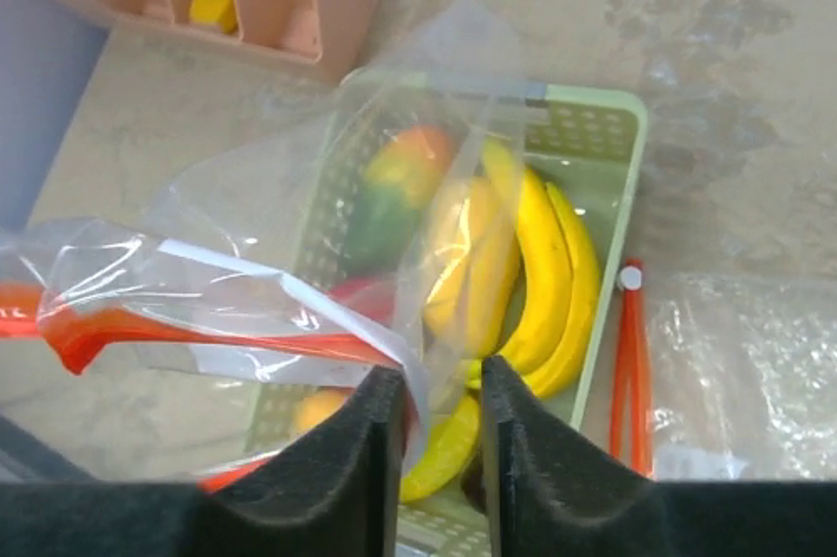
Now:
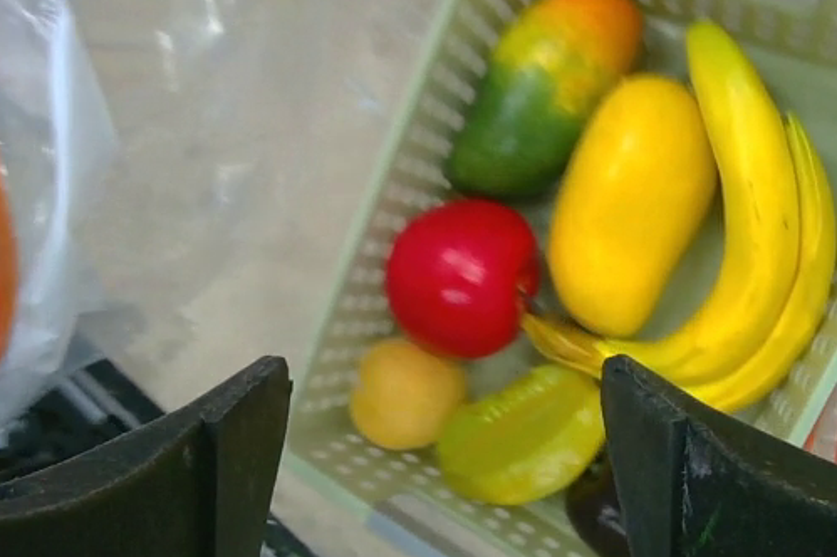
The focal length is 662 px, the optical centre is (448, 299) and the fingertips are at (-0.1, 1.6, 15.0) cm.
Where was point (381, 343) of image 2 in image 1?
[311, 395]
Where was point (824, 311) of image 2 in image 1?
[600, 303]
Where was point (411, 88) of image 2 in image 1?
[309, 207]
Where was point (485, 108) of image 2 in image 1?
[361, 214]
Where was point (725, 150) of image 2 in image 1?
[514, 213]
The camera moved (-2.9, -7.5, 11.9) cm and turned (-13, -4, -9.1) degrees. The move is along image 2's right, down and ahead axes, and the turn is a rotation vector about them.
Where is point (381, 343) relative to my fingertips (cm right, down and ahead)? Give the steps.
Same point in image 1: (311, 395)
Lens distortion: small
Without the rotation = (311, 395) rotated by (13, 4, 9.1) degrees = (358, 225)
Parallax in y = 225 - 343 = -118 px
Pixels from centre = 225 - 299 = -74 px
Depth = (focal length * move down - pixels from centre * move ahead) / parallax = (662 * (-7.5) - (-74) * 11.9) / (-118) = (-4965 - (-880.6)) / (-118) = -4084.4 / (-118) = 34.6 cm
Right of the camera = (x - centre x) * depth / focal length = (381 - 448) * 34.6 / 662 = -3.5 cm
Down from the camera = (y - centre y) * depth / focal length = (343 - 299) * 34.6 / 662 = 2.3 cm
Offset = (right, down, depth) - fingertips = (-3.5, 2.3, 34.6) - (-0.1, 1.6, 15.0) = (-3.4, 0.7, 19.6) cm
Between the fingers? no
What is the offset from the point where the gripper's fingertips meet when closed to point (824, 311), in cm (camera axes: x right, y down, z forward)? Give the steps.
Same point in image 1: (600, 303)
Lens distortion: small
Without the rotation = (600, 303) rotated by (13, 4, 9.1) degrees = (663, 179)
Parallax in x = 663 - 824 = -161 px
Pixels from centre = 663 - 448 = 215 px
Depth = (focal length * move right - pixels from centre * move ahead) / parallax = (662 * (-2.9) - 215 * 11.9) / (-161) = (-1919.8 - 2558.5) / (-161) = -4478.3 / (-161) = 27.8 cm
Right of the camera ≈ 16.0 cm
Down from the camera ≈ 0.5 cm
Offset = (right, down, depth) - fingertips = (16.0, 0.5, 27.8) - (-0.1, 1.6, 15.0) = (16.1, -1.1, 12.8) cm
Between the fingers? no
